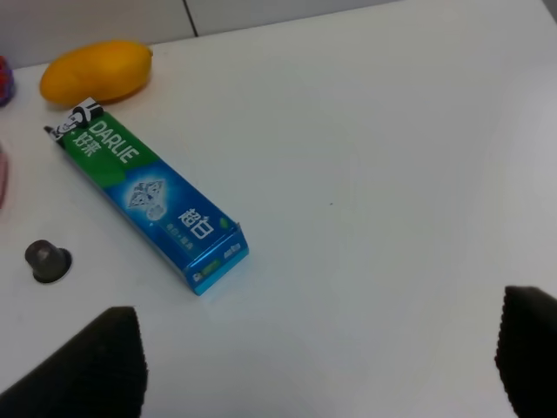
**Find the depth of point x=520, y=20.**
Its depth is about 23.0 in.

**Is point x=326, y=387 more than 30 in from where the picture was taken?**
Nope

**Let me know the depth of point x=48, y=336.**
The depth is 16.8 in.

**Distance of point x=412, y=124 relative to point x=520, y=20?**
Around 7.8 in, point to point.

